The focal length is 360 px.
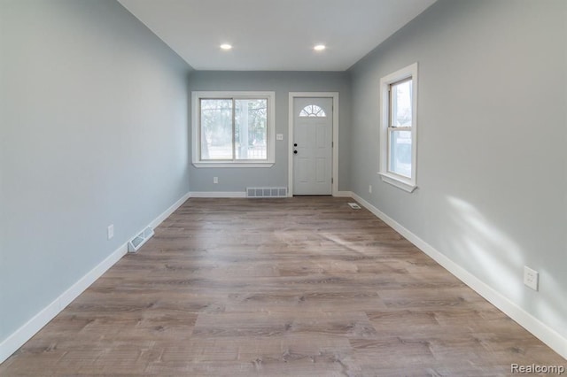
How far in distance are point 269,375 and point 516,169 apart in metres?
1.96

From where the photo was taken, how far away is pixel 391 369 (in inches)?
72.9

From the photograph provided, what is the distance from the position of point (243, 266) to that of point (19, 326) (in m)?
1.70

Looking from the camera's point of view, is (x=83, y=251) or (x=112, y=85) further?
(x=112, y=85)

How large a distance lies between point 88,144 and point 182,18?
68.3 inches

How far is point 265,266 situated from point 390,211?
2.19 m

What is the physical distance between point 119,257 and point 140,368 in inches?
72.5

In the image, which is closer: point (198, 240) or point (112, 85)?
point (112, 85)

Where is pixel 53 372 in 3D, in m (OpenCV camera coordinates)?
(-1.15, 0.92, 1.81)

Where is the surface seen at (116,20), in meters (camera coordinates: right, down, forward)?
(-1.55, -1.56, 3.37)

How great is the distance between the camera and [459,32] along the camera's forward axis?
299 centimetres

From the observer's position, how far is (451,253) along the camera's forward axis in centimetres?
318

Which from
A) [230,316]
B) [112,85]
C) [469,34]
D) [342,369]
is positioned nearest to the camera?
[342,369]

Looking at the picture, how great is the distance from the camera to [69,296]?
256 cm

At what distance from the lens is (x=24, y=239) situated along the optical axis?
2.10 meters

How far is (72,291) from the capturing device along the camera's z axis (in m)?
2.61

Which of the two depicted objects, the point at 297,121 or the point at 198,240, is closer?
the point at 198,240

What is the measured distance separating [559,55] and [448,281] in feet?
5.91

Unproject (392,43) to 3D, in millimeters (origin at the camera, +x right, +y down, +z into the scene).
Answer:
(1355, -1808, 4516)

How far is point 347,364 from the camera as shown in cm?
190

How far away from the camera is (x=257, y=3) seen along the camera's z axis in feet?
11.0

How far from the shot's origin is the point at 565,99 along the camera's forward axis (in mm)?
1907

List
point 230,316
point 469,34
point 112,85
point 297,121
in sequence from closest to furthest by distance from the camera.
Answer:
point 230,316
point 469,34
point 112,85
point 297,121
